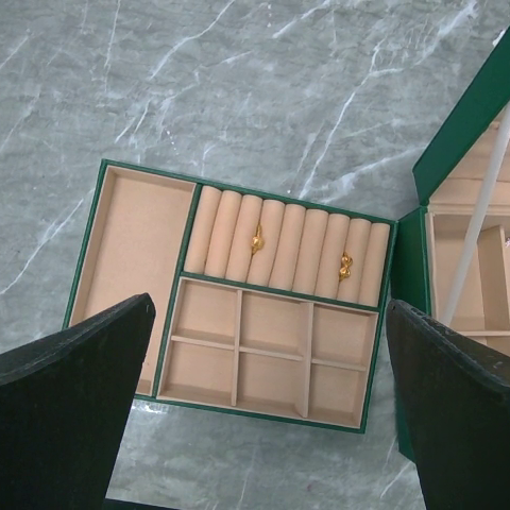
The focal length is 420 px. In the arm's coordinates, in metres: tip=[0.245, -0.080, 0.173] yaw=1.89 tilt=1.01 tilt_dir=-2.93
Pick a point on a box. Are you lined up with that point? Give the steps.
Box: at (266, 284)
Spot straight below the gripper: (242, 306)
Offset right in the image ≈ 0.016 m
Offset up in the image ≈ 0.016 m
Image right, in the arm's axes = (cos(yaw), sin(yaw)) = (cos(1.89), sin(1.89)) = (-0.314, 0.949)
Image up, in the arm's axes = (-sin(yaw), cos(yaw)) = (-0.949, -0.314)
Move = offset right · image right + offset up · image up = 0.016 · (-0.314, 0.949) + 0.016 · (-0.949, -0.314) = (-0.020, 0.010) m
Goal = tip + move = (0.245, -0.080) + (-0.020, 0.010) = (0.225, -0.070) m
Length of the move = √((-0.020)² + 0.010²) = 0.022 m
Lined up (within 0.02 m)? 0.022 ≥ 0.02, so no
